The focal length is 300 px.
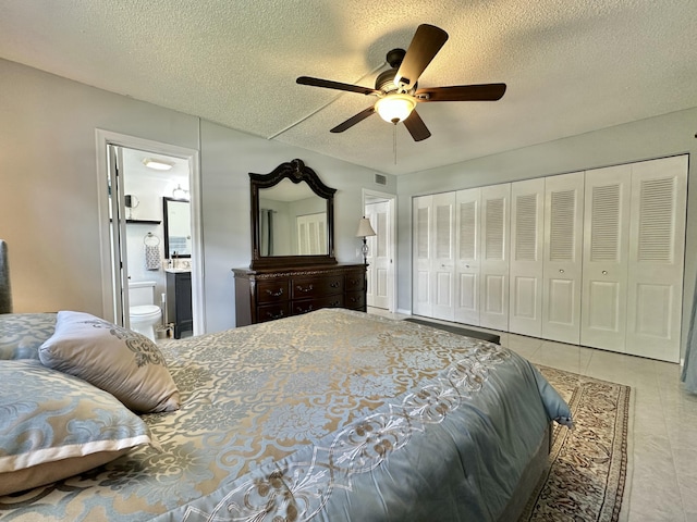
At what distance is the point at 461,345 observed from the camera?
5.01ft

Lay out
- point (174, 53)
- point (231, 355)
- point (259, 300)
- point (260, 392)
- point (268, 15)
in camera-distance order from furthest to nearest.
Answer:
point (259, 300)
point (174, 53)
point (268, 15)
point (231, 355)
point (260, 392)

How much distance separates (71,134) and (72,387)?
250cm

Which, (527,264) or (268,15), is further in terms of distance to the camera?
(527,264)

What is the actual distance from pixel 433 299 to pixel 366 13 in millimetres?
3988

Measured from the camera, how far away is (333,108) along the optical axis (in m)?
2.73

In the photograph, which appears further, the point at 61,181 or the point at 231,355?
the point at 61,181

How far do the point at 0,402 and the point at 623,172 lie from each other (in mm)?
4582

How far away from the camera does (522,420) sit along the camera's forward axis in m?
1.22

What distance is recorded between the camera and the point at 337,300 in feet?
11.9

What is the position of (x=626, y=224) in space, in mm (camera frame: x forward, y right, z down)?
(3170, 2949, -387)

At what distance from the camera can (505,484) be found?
1.01 m

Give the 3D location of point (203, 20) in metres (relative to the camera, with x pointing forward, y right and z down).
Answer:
(1.70, -0.82, -1.37)

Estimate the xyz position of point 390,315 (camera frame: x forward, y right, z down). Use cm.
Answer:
(514, 72, 95)

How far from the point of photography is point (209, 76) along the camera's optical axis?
2.23 m

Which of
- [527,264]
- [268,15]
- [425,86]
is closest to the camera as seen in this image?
[268,15]

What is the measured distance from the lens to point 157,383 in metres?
0.93

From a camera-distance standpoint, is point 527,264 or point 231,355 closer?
point 231,355

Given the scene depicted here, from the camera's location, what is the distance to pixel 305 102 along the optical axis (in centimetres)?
262

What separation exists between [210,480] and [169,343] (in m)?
1.13

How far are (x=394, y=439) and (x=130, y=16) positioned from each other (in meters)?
2.43

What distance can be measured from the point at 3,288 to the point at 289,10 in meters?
2.01

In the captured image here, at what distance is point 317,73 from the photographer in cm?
219
